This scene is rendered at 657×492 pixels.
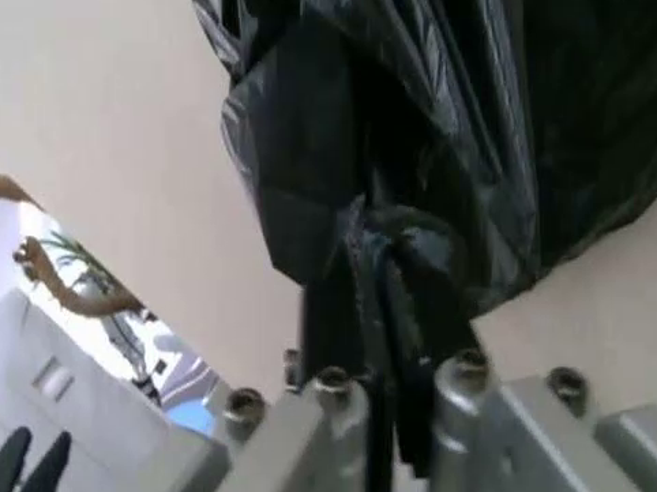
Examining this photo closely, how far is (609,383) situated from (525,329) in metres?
0.10

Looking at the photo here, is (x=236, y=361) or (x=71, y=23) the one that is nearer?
(x=71, y=23)

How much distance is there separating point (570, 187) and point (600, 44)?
0.256 ft

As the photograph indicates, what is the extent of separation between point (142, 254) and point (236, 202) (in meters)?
0.21

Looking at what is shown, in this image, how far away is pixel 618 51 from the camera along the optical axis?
0.920ft

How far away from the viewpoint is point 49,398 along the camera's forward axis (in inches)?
43.96

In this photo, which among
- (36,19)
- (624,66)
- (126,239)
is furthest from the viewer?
(126,239)

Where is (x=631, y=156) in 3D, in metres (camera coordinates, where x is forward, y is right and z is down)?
(0.306, 0.206, -0.046)

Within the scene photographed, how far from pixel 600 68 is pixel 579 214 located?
0.08 m

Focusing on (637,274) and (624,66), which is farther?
(637,274)

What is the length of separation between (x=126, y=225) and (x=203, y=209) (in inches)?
5.95

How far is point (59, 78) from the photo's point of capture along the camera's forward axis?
52.9 cm

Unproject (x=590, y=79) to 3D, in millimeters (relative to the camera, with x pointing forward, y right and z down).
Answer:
(292, 170, -81)

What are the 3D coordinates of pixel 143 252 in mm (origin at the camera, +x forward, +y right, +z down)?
(641, -273, 8)

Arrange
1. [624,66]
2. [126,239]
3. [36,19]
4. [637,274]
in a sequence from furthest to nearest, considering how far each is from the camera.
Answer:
[126,239], [36,19], [637,274], [624,66]

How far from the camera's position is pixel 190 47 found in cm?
44.7

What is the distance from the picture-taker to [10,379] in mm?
1083

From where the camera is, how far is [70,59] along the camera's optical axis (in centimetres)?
50.9

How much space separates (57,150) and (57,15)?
0.531ft

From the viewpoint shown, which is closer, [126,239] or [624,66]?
[624,66]

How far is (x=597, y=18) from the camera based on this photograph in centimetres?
27.7

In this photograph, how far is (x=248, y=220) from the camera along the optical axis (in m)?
0.54

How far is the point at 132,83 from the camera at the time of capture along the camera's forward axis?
0.49 metres
